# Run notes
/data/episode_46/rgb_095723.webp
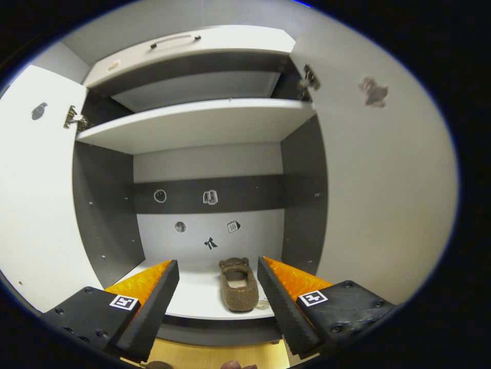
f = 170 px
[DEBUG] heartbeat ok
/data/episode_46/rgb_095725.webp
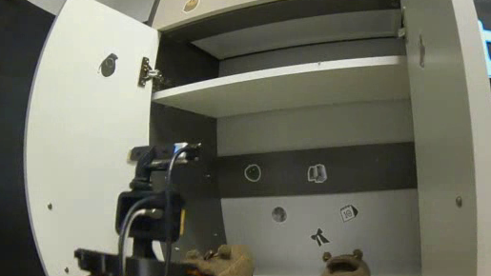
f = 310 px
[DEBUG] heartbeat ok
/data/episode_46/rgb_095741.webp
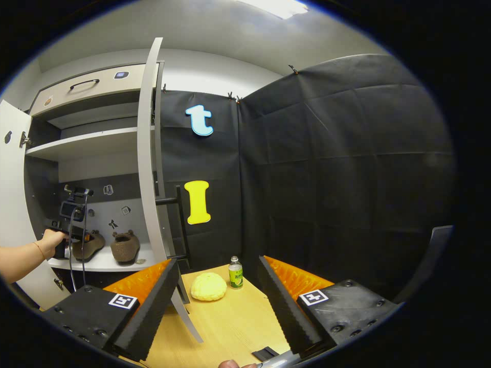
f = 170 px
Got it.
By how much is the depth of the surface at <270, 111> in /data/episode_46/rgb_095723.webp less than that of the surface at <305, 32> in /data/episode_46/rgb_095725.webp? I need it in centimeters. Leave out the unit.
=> 36.8
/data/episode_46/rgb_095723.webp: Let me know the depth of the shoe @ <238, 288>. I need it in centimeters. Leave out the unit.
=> 26.3
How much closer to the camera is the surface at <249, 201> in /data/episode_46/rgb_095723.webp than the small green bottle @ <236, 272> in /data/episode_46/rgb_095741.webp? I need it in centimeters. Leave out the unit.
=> 16.5
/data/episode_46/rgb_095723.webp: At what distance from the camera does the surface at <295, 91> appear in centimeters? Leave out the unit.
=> 28.5
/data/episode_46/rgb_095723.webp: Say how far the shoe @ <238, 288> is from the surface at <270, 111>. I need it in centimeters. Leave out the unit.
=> 37.7
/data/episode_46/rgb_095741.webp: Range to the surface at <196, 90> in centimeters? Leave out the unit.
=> 110.0
